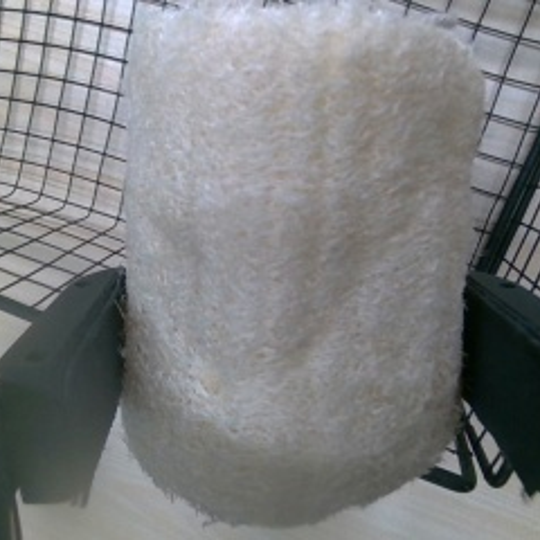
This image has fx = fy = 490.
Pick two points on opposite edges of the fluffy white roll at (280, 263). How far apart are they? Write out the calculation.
Actual span ~ 5.5 cm
Edges: (127, 260), (467, 268)
Span in the image = sqrt((467 - 127)**2 + (268 - 260)**2) = 340 px
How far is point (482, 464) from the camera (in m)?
0.13
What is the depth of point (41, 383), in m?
0.06
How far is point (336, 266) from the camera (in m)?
0.07
